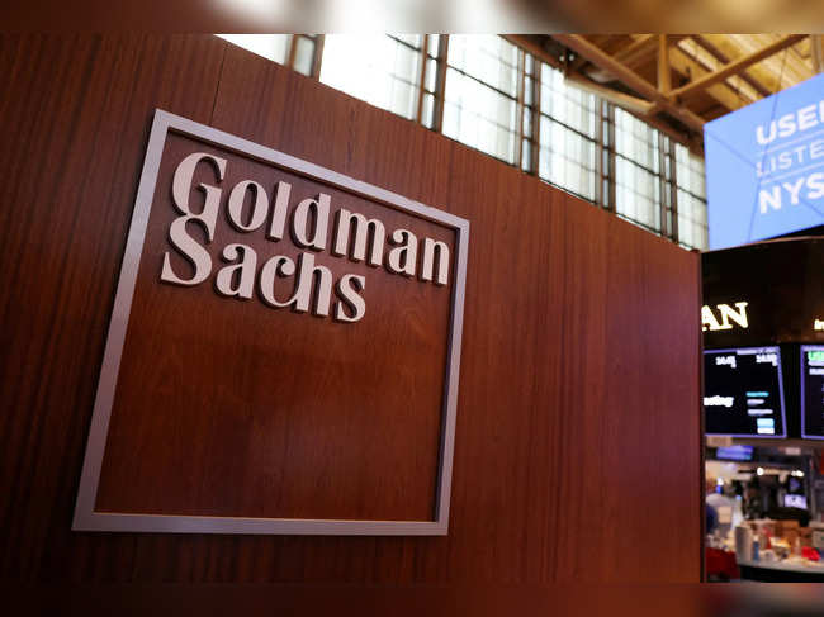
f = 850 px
Need the text 'goldman' at pixel (302, 233)'s length. (in centimetres)
Answer:
44 centimeters
How wide does the metal frame border at pixel (122, 326) measure in centimetres?
Answer:
56 centimeters
Find the distance between the metal frame border at pixel (122, 326) and the camera. (in centimetres)
Answer:
120 centimeters
How much is the distance from the flat screen monitor at pixel (743, 393) to the metal frame border at pixel (122, 326) in centimetres?
Answer:
239 centimeters
From the camera, how far is the flat screen monitor at pixel (743, 393) in centimetres?
Answer:
298 centimeters
